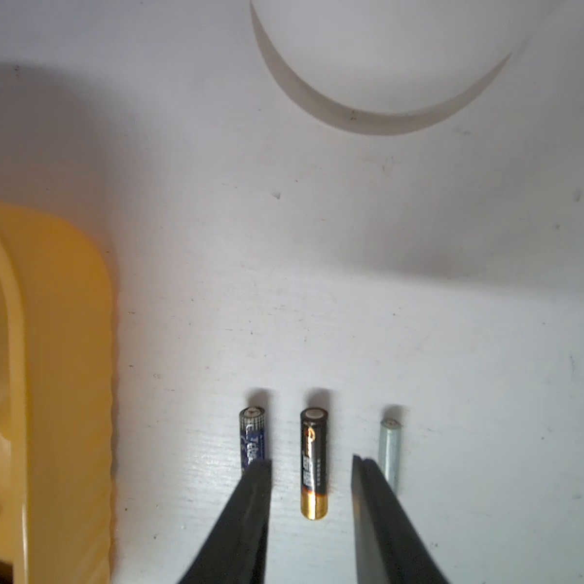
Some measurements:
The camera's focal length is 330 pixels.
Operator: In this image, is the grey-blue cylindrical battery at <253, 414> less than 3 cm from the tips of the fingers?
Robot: no
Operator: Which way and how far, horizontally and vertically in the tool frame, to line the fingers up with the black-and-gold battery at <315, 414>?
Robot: right: 0.003 m, then down: 0.036 m
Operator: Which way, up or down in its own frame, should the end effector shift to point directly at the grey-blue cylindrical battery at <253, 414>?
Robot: down
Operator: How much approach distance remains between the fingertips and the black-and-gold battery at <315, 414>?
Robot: 0.057 m
